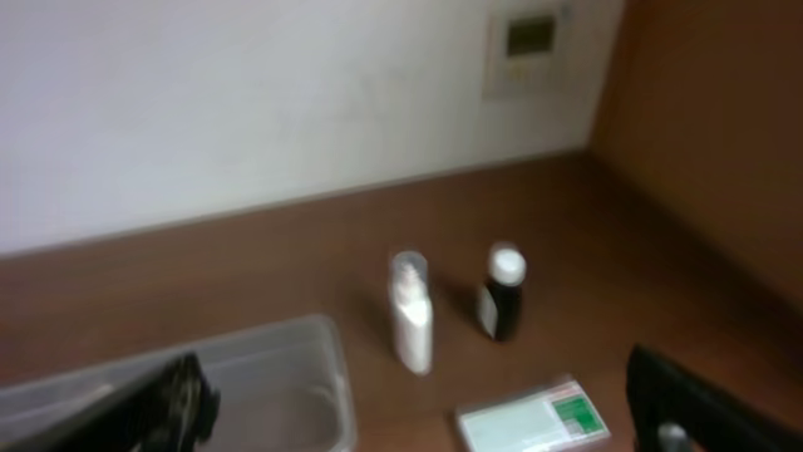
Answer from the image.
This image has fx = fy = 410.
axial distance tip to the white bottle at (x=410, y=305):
24 centimeters
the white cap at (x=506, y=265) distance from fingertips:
33 centimeters
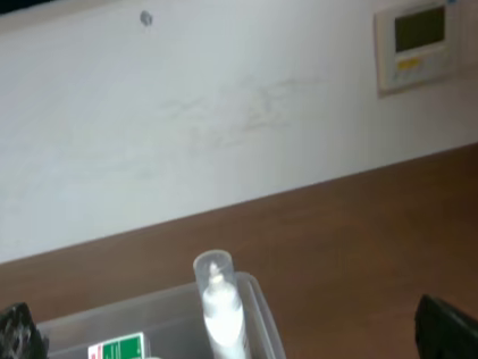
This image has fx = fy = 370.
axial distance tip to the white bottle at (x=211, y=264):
16 centimeters
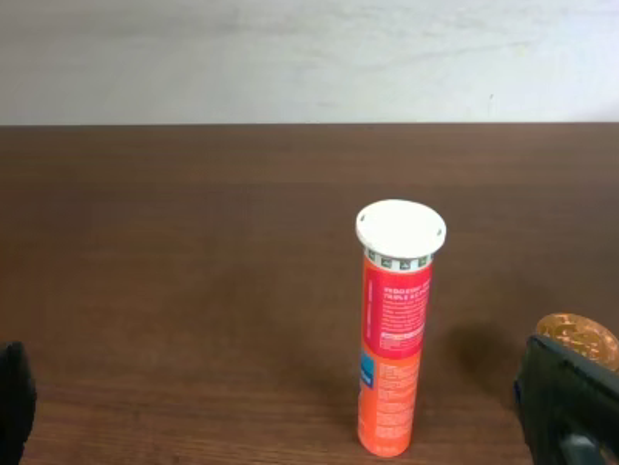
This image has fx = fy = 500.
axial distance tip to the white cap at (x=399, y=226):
9 centimeters
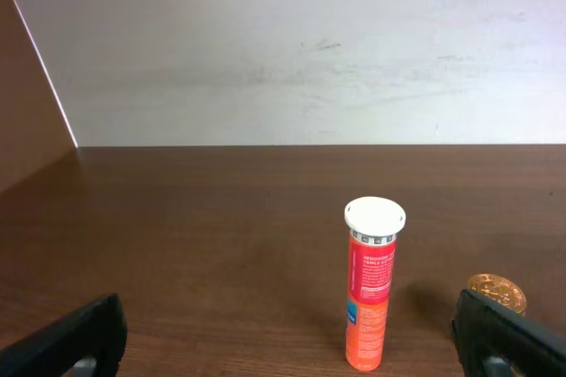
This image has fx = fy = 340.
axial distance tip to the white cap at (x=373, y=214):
9 centimeters
